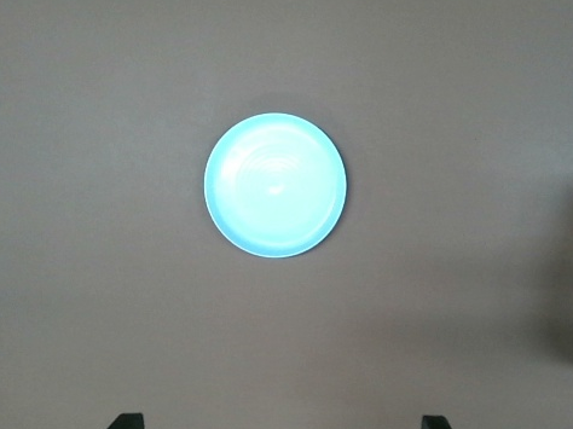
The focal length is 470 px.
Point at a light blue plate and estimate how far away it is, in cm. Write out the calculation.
Pixel: (275, 180)
Endpoints: (204, 185), (346, 185)
Size in pixels = 346 - 204 = 142 px
Real size ~ 18.5 cm
Distance from the camera = focal length * real size / size in pixels = 470 * 18.5 / 142 = 61.2 cm
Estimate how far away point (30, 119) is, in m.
0.633
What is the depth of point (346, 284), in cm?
63.8
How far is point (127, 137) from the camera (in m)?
0.628
